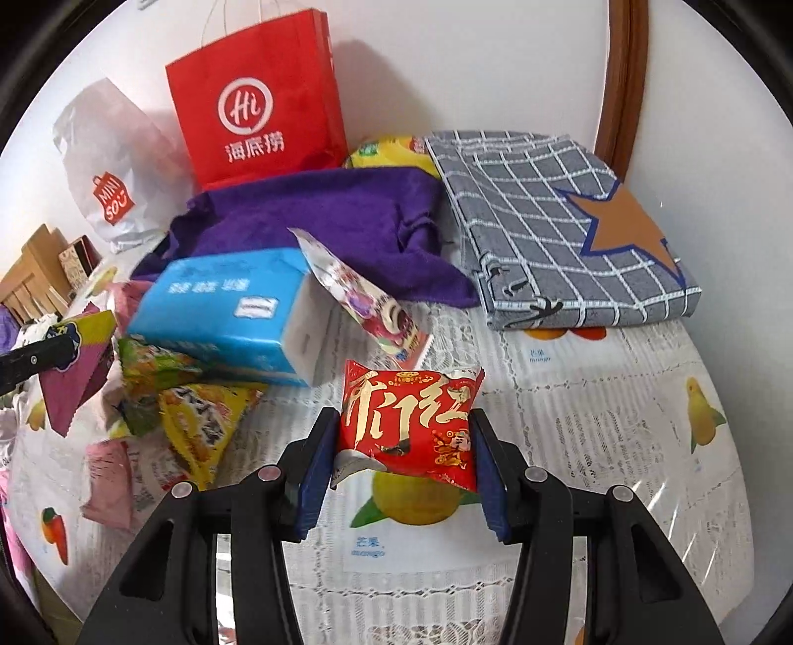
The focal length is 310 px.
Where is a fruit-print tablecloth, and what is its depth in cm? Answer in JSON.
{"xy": [620, 422], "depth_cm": 17.0}
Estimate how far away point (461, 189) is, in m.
0.26
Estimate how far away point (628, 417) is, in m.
0.17
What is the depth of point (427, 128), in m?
0.41
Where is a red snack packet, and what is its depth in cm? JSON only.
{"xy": [409, 422], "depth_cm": 9.8}
